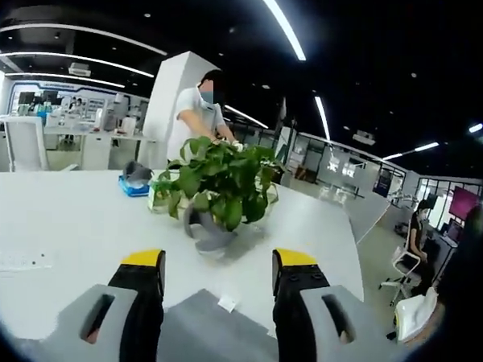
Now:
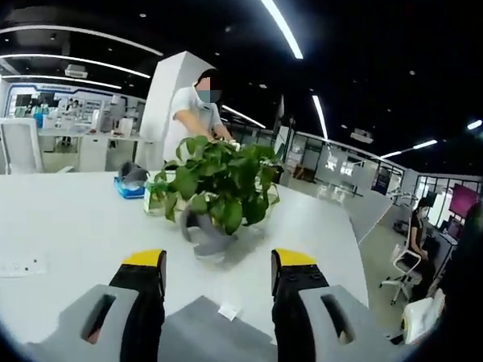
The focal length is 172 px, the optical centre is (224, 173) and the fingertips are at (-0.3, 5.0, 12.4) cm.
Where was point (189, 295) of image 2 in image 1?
[191, 288]
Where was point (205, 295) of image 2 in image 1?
[206, 288]
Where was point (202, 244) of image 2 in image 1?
[203, 240]
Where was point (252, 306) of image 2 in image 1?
[250, 300]
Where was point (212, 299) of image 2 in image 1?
[213, 293]
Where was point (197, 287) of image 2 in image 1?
[199, 281]
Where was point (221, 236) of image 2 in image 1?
[222, 233]
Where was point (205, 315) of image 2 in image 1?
[206, 307]
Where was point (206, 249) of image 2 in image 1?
[207, 245]
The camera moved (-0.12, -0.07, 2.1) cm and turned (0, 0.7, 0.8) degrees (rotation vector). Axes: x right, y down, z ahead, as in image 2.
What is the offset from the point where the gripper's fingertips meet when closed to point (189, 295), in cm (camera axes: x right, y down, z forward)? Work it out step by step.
In image 1: (191, 288)
Lens distortion: too large to triangulate
Depth by eye ≈ 25.6 cm
Right of the camera ≈ -6.6 cm
Down from the camera ≈ 22.8 cm
From the fingertips = (right, down, depth) − fingertips = (-6.6, 22.8, 25.6) − (-0.3, 5.0, 12.4) = (-6.3, 17.8, 13.2) cm
Would the fingertips close on that exact spot? no
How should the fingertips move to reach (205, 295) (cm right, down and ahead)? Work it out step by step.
In image 1: (206, 288)
Lens distortion: too large to triangulate
Depth by eye ≈ 26.6 cm
Right of the camera ≈ -3.7 cm
Down from the camera ≈ 23.3 cm
From the fingertips = (right, down, depth) − fingertips = (-3.7, 23.3, 26.6) − (-0.3, 5.0, 12.4) = (-3.4, 18.3, 14.2) cm
Would the fingertips close on that exact spot? no
